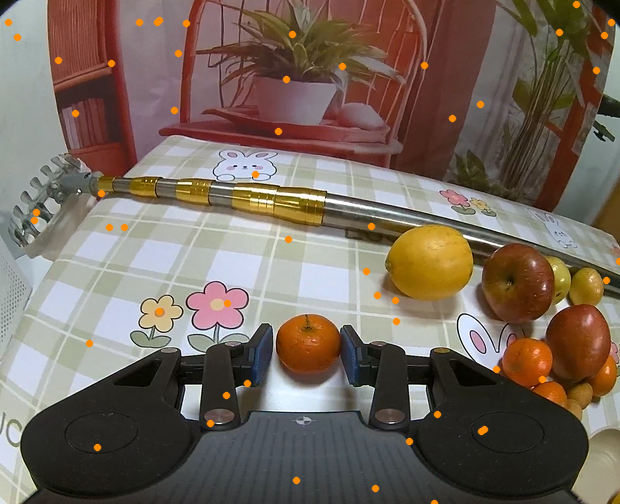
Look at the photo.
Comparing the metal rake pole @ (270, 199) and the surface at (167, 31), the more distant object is the surface at (167, 31).
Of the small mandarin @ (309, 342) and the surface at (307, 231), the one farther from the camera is the surface at (307, 231).
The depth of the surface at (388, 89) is 0.43 m.
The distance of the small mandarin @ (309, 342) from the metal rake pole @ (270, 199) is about 0.14 m.
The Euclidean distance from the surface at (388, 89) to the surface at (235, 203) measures 0.38 m.
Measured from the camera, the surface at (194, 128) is 0.48 m away.
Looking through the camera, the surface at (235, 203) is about 0.24 m away.
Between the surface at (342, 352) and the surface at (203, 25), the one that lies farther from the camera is the surface at (203, 25).
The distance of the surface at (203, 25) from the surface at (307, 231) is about 0.41 m.
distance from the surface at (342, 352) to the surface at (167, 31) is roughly 0.54 m
